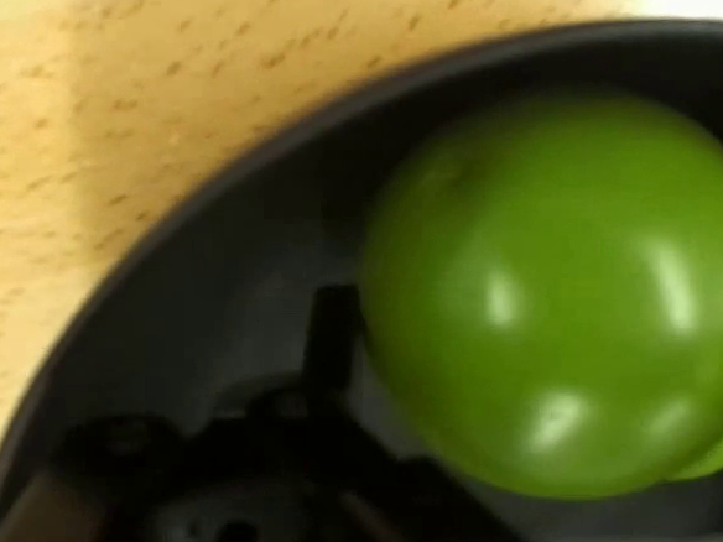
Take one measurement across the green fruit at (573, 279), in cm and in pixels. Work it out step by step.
True span: about 6.2 cm
Edge pixels: (573, 92), (573, 499)
Span in pixels = 499 - 92 = 407 px
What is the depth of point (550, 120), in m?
0.131
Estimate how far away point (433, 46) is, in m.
0.161
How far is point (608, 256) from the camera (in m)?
0.125
